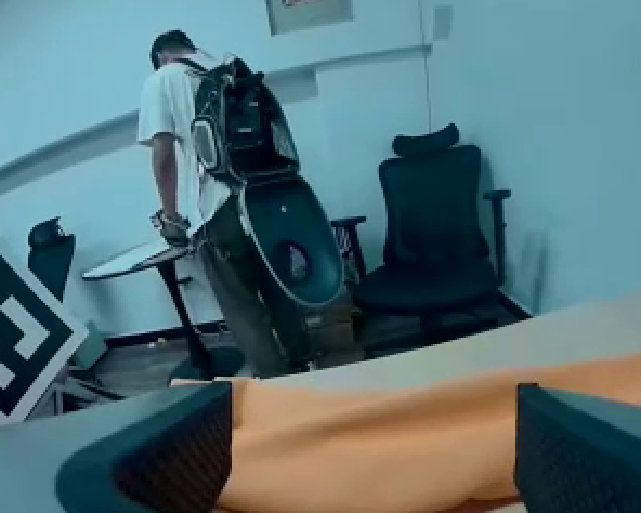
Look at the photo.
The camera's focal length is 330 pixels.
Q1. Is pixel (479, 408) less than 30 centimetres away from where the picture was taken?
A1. yes

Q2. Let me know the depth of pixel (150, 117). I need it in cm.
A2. 101.2

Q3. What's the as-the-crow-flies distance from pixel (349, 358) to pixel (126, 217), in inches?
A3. 61.4

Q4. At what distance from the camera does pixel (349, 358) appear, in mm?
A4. 1545

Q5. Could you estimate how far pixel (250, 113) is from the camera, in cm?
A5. 103.3

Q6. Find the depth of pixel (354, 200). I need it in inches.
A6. 70.0

